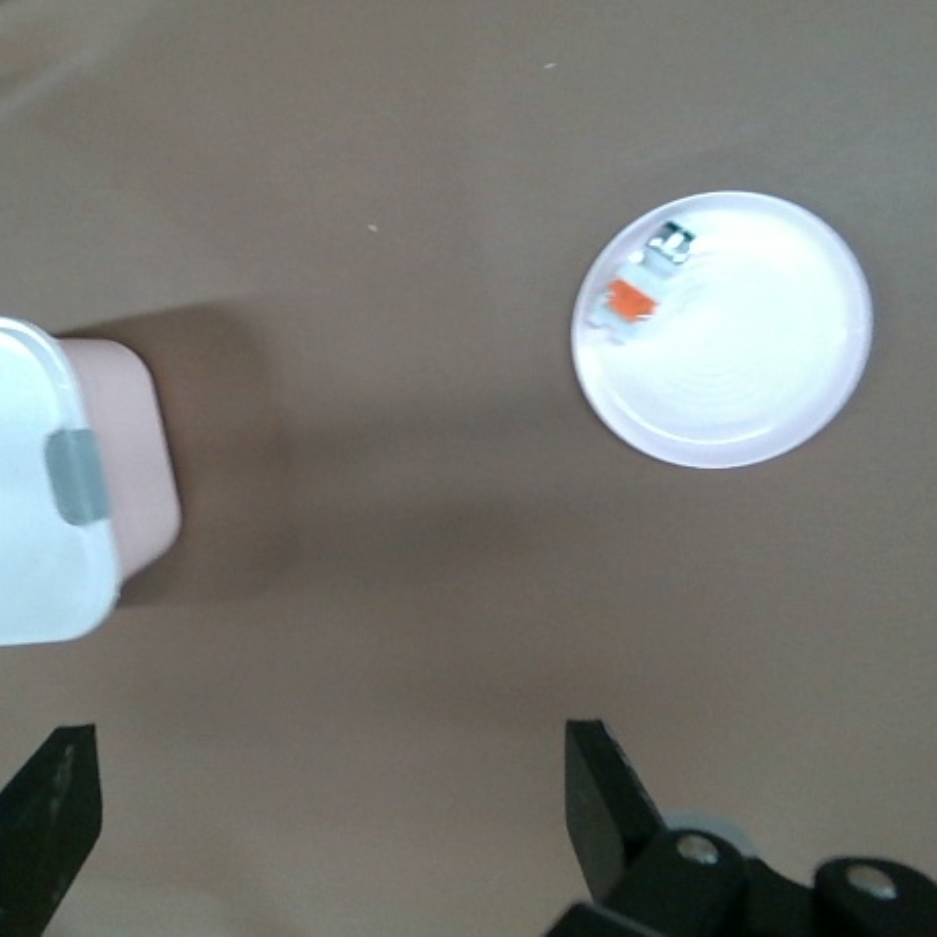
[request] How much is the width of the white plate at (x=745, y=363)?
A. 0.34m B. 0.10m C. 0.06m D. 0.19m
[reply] D
